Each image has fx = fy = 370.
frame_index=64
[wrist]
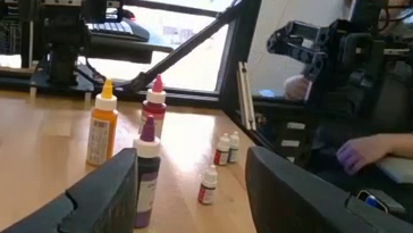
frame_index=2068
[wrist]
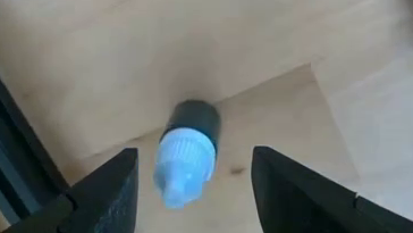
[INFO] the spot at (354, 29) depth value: 5.3 in
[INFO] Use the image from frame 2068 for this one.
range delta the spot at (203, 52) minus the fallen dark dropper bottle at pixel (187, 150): 0.8 in
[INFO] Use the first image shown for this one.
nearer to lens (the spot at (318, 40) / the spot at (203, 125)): the spot at (203, 125)
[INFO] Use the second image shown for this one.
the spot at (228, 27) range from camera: 5.3 in
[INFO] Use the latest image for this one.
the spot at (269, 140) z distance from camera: 6.0 in
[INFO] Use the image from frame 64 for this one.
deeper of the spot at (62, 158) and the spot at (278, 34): the spot at (278, 34)
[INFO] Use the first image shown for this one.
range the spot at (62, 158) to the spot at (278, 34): 29.6 in
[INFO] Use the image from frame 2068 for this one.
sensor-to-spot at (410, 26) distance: 5.3 in
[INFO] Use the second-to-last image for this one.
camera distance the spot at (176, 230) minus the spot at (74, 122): -7.8 in
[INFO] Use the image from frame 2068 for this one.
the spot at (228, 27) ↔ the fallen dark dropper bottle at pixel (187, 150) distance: 1.9 in
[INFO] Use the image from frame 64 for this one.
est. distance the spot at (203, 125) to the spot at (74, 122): 9.6 in
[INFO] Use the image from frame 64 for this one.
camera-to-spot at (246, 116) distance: 29.5 in
